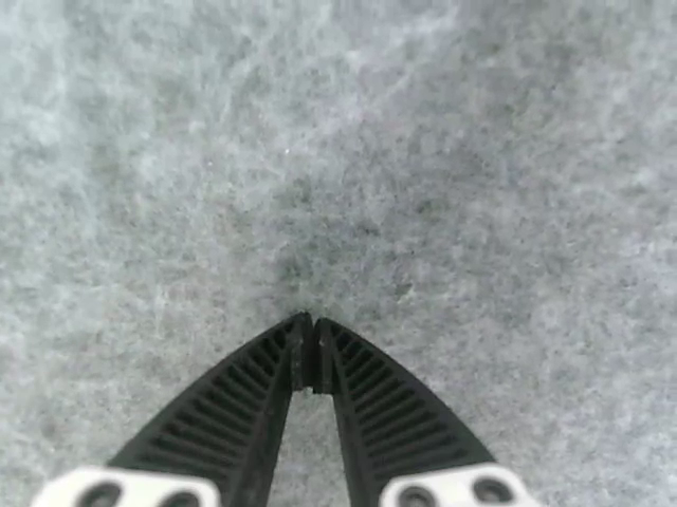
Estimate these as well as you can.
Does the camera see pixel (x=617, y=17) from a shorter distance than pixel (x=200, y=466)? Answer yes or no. no
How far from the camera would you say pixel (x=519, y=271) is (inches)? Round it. 5
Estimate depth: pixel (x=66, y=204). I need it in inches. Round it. 5
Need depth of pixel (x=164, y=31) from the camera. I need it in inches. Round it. 4
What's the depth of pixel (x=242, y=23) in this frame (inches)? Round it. 4
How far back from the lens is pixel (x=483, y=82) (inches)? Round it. 5
